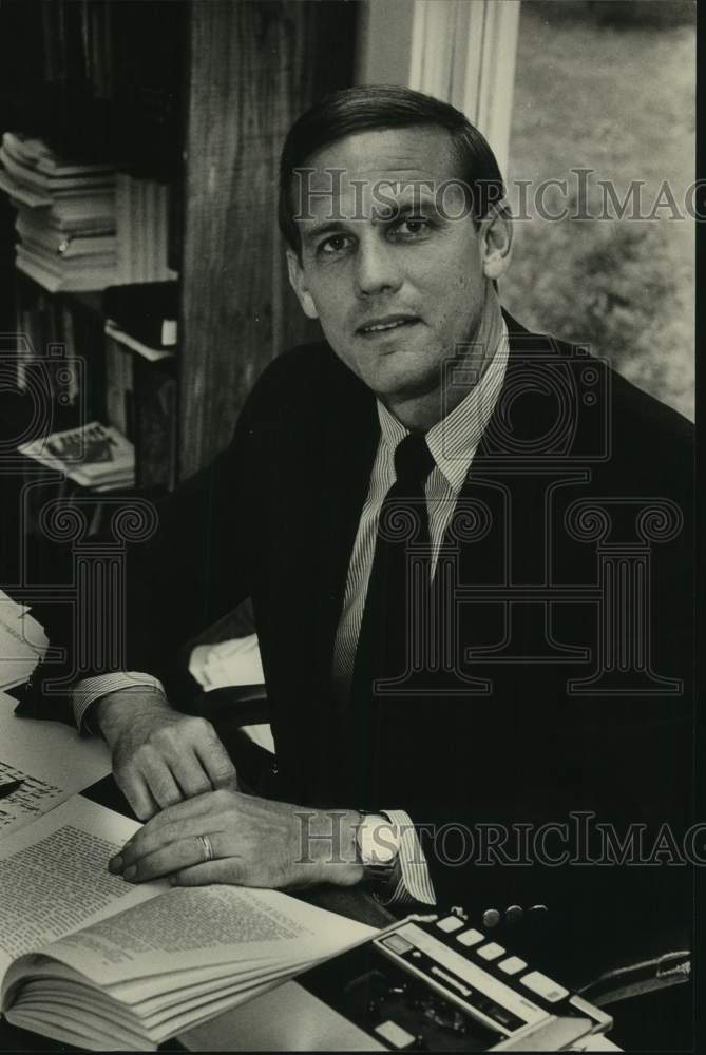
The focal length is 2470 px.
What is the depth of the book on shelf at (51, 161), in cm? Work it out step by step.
Endpoints: (0, 147), (112, 171)
Real span ≈ 9.4 cm
Span in pixels = sqrt((112 - 0)^2 + (171 - 147)^2) = 115 px
Distance from the camera = focal length * real span / span in pixels = 2470 * 9.4 / 115 = 201.9 cm
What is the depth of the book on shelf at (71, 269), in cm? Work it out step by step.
Endpoints: (15, 265), (116, 276)
Real span ≈ 8.7 cm
Span in pixels = sqrt((116 - 15)^2 + (276 - 265)^2) = 102 px
Distance from the camera = focal length * real span / span in pixels = 2470 * 8.7 / 102 = 210.7 cm
